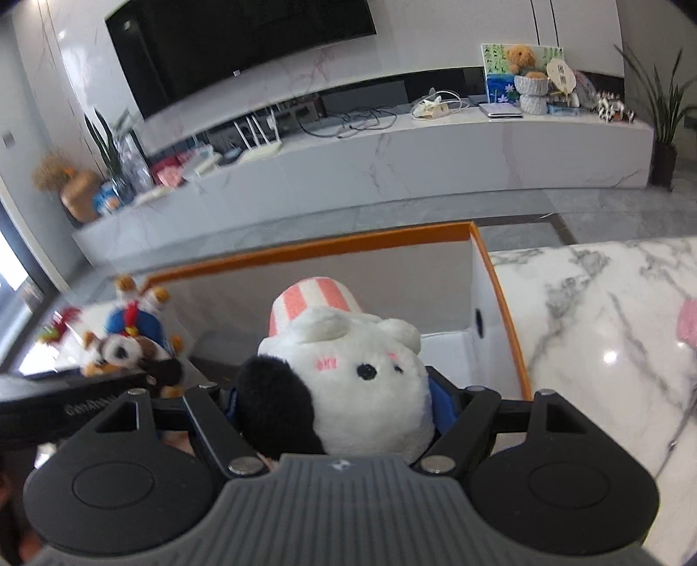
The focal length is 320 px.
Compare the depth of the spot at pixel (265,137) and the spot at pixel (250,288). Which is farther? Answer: the spot at pixel (265,137)
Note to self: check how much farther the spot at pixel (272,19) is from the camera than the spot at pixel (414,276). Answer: 69 centimeters
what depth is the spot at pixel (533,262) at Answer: 32 centimeters
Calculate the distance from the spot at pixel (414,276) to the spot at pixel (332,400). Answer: 16 centimeters
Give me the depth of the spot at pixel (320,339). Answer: 11 centimeters
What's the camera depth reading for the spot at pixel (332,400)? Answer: 10 centimeters
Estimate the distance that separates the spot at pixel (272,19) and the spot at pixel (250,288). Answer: 128 centimeters
